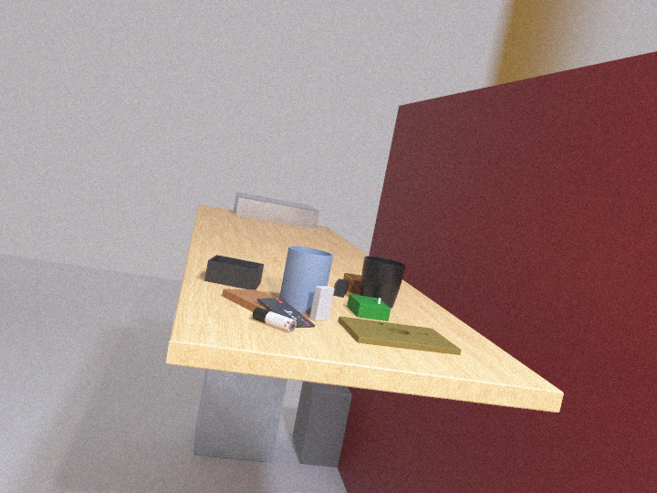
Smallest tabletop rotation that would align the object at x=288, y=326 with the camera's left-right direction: 33°
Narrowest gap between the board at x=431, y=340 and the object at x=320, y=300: 1.6 centimeters
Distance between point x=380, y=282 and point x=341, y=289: 8.0 centimeters
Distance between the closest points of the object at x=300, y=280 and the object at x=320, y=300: 2.2 centimeters
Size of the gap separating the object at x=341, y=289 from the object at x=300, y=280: 9.4 centimeters
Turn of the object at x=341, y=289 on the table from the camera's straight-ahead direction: 6°
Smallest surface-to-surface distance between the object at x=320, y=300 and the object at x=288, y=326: 8.5 centimeters
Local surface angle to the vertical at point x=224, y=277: 0°
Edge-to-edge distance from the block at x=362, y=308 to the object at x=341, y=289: 7.2 centimeters
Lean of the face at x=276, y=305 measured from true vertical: 80°
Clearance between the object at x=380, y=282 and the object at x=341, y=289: 2.7 centimeters
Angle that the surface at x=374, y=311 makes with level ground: 89°
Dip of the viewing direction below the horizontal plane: 7°
